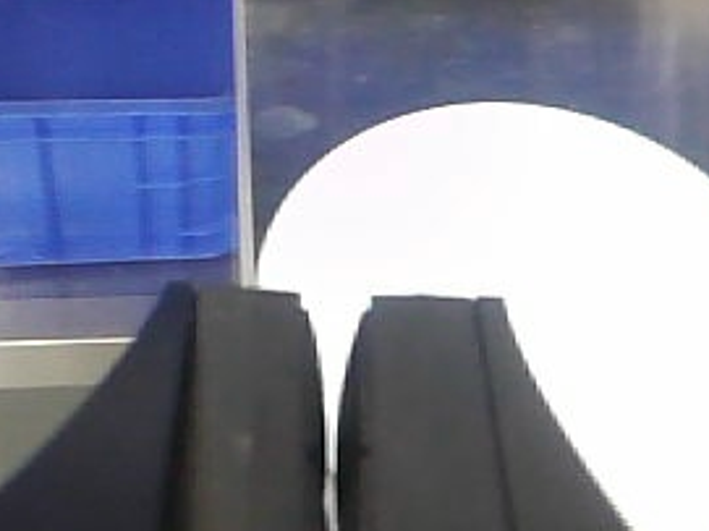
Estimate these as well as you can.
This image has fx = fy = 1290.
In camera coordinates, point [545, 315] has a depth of 18 inches.
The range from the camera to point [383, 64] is 21 inches.
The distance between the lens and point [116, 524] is 3 inches.
